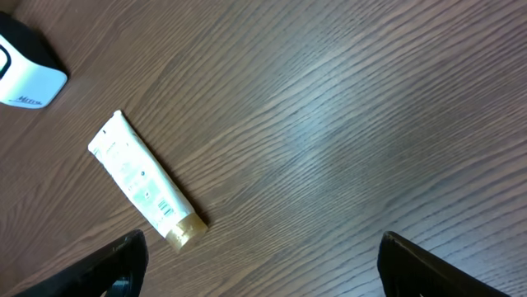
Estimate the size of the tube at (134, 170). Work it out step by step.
Actual size ≈ 21.2 cm
Edge pixels: (102, 127), (191, 246)
Apparent size = √((191 - 102)² + (246 - 127)²) = 149 px
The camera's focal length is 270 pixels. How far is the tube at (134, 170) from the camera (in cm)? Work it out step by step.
Depth = focal length × actual size / apparent size = 270 × 21.2 / 149 = 38.4 cm
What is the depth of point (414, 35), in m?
0.26
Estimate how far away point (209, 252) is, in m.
0.36
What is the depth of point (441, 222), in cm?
26.6
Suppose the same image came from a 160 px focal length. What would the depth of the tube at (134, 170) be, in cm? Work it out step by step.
Depth = focal length × actual size / apparent size = 160 × 21.2 / 149 = 22.8 cm
